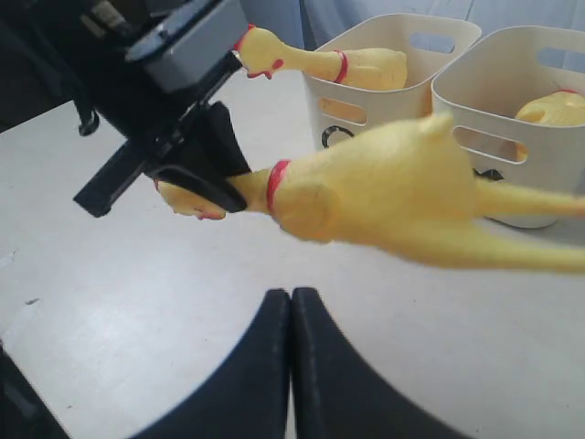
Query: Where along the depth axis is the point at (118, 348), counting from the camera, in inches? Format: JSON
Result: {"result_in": 18}
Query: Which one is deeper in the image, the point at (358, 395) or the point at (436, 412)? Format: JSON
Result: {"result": "point at (436, 412)"}
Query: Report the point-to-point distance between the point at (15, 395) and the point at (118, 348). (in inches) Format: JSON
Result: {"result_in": 4}
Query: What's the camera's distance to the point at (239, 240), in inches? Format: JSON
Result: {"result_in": 22}
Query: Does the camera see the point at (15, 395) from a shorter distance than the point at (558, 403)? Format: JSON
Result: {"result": false}
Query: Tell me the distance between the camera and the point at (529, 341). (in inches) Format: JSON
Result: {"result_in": 16}
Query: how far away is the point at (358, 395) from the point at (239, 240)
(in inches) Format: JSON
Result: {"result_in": 20}
